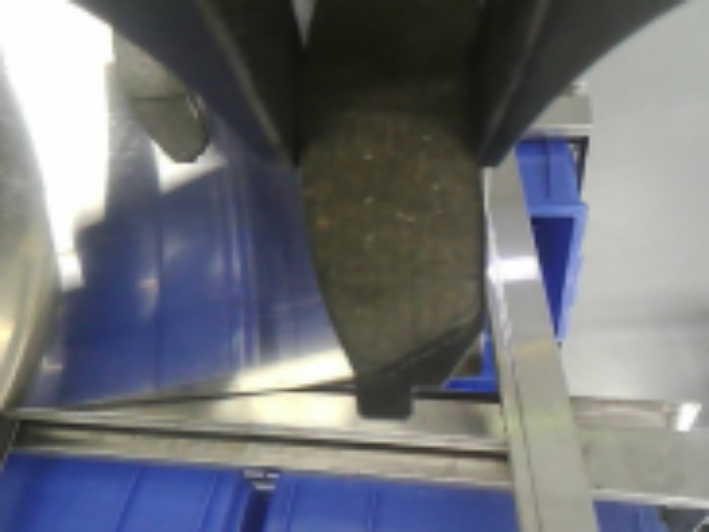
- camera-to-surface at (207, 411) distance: 67.1 centimeters.
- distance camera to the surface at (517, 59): 8.0 centimeters.
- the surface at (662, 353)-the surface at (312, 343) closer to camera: The surface at (312, 343).
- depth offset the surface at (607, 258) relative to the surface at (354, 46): 158.6 centimeters.
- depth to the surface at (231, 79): 8.4 centimeters.
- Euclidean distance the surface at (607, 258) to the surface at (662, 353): 61.9 centimeters.
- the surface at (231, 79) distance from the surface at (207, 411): 63.0 centimeters.
